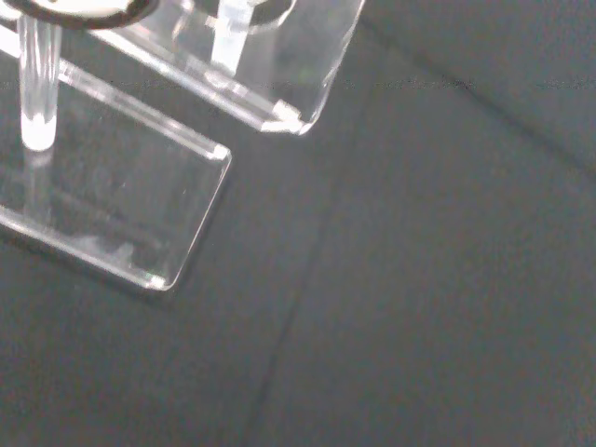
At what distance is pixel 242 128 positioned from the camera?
0.373 meters

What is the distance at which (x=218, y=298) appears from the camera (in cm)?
33.3

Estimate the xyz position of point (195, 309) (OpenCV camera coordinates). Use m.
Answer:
(-0.060, 0.049, 0.326)

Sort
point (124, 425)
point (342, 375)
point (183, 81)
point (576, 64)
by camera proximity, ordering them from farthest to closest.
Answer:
1. point (576, 64)
2. point (342, 375)
3. point (124, 425)
4. point (183, 81)

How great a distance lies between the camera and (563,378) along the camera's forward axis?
1.393 ft

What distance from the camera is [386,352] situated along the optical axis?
0.369 m

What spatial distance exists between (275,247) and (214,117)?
0.303 feet

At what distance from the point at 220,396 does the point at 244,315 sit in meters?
0.047

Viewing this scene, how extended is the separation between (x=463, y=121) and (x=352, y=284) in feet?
0.581

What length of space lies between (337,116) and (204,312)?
0.172 meters

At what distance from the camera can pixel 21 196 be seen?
0.304 metres

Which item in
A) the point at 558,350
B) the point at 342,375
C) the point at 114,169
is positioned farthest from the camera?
the point at 558,350

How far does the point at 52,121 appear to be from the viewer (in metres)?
0.291

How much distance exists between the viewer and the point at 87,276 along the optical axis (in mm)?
307

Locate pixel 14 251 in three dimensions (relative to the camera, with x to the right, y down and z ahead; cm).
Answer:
(-14.7, 1.4, 29.6)

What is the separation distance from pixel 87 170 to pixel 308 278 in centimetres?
14.6

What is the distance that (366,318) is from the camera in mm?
370

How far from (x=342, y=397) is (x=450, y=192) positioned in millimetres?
178

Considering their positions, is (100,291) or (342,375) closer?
(100,291)

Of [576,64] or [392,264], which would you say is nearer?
[392,264]

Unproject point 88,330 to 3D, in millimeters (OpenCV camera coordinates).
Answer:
(-111, 55, 300)

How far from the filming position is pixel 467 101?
18.37 inches

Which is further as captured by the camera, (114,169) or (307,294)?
(307,294)
